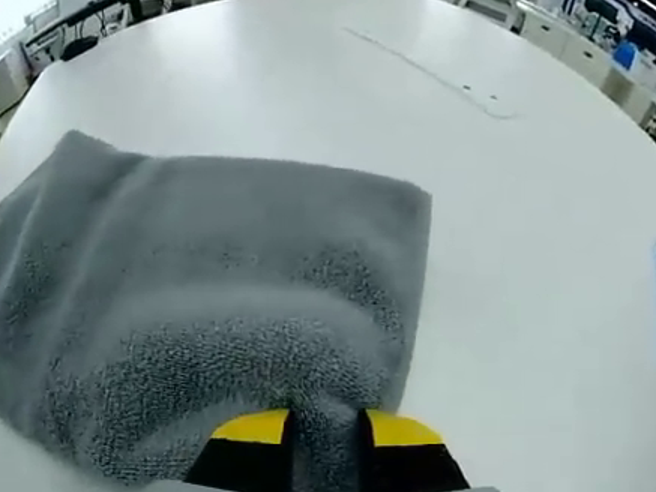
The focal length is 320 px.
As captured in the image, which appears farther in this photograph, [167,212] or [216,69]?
[216,69]

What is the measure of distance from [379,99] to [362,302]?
21.1 cm

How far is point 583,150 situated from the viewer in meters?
0.272

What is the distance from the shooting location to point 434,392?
0.417 feet

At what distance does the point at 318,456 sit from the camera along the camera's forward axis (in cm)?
9.4

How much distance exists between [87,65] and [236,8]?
32.2 cm

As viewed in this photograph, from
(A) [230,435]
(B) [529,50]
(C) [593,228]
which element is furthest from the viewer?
(B) [529,50]

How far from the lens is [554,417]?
4.59 inches

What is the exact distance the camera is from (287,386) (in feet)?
0.347

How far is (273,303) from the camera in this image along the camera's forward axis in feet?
0.407

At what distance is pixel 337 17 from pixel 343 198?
478mm

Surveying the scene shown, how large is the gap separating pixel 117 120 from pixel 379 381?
0.316 meters

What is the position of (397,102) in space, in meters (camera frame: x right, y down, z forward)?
(0.063, -0.132, 0.267)

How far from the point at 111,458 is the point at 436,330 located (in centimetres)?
15.9

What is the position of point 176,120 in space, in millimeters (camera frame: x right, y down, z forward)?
(-130, -111, 238)

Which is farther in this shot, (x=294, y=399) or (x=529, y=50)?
(x=529, y=50)

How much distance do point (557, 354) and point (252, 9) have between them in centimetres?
69.9

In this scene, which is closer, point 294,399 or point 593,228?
point 294,399

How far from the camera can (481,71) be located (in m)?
0.354

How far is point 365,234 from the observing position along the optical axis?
149 millimetres

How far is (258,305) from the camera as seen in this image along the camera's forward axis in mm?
123

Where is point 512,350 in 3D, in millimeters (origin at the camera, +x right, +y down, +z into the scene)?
(97, 53, 139)

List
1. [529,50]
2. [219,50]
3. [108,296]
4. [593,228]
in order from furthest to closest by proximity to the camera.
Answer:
[529,50] > [219,50] > [593,228] > [108,296]
